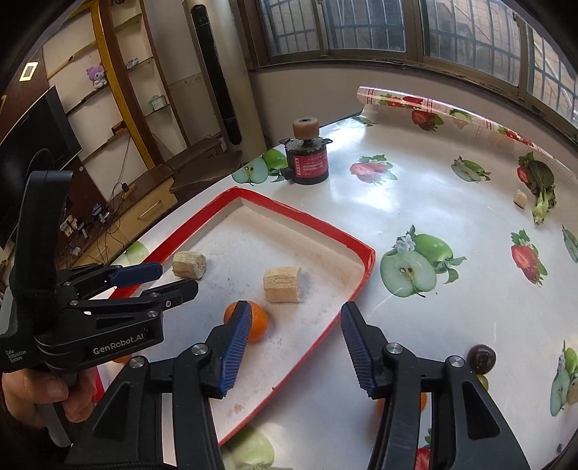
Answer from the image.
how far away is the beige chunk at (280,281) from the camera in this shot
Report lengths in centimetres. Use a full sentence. The beige chunk at (280,281) sits 18.0 centimetres from the camera.
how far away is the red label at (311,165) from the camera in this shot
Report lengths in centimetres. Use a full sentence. The red label at (311,165) sits 28.3 centimetres from the camera.
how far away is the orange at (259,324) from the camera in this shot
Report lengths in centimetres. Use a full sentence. The orange at (259,324) sits 16.3 centimetres from the camera.
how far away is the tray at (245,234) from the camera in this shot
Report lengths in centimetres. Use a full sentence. The tray at (245,234) sits 25.8 centimetres from the camera.
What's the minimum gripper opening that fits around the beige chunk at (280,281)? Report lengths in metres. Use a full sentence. The physical width of the beige chunk at (280,281) comes out to 0.030 metres.
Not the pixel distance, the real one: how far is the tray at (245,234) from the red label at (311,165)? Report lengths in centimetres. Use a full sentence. The straight-line distance between the tray at (245,234) and the red label at (311,165) is 12.6 centimetres.
